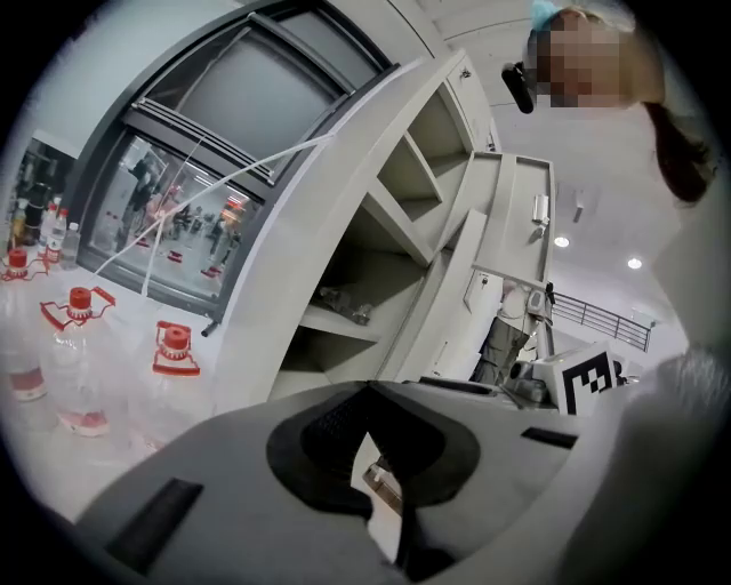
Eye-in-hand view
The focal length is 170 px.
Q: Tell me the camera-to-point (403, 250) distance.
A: 466 mm.
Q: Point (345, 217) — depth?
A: 218 mm.
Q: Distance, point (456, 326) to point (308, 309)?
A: 601 mm.
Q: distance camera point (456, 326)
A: 668 mm.
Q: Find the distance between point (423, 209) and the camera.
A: 498 mm.
